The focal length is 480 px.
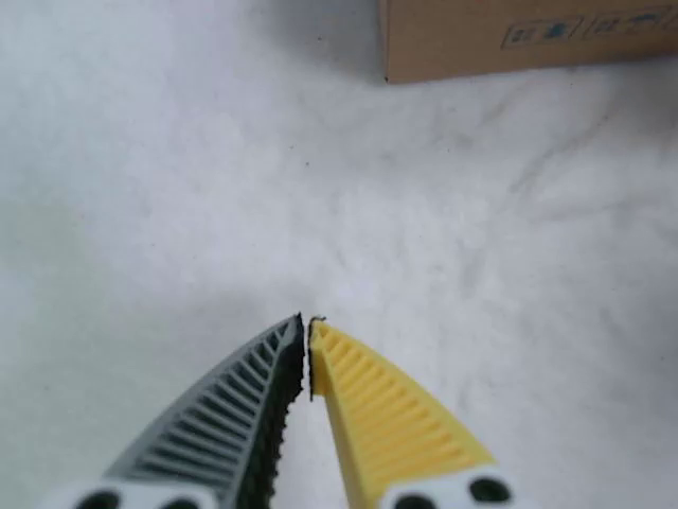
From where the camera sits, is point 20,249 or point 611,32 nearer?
point 611,32

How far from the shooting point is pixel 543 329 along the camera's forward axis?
14.3cm

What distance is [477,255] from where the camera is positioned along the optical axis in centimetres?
14.7

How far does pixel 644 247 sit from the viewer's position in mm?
143

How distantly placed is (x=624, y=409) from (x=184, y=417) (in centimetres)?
12.3

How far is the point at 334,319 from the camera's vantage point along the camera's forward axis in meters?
0.15

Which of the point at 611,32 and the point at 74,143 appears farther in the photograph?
the point at 74,143

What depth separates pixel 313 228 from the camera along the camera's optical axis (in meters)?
0.15

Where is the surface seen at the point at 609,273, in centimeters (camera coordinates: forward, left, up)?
(14.3, -8.0, -0.5)

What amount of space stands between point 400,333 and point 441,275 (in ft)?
0.07

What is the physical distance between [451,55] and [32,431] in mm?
176

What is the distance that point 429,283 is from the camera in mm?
148

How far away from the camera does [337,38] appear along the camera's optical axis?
0.16 meters

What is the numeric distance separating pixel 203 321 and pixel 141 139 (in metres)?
0.07

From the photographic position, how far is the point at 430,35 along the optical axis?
0.420ft

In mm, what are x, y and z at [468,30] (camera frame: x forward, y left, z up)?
(127, -34, 60)

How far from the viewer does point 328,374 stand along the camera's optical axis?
10.4 cm

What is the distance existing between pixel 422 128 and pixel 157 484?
0.403 ft

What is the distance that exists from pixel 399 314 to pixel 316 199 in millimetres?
45

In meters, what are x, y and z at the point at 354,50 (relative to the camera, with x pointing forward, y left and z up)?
(0.157, -0.005, 0.068)
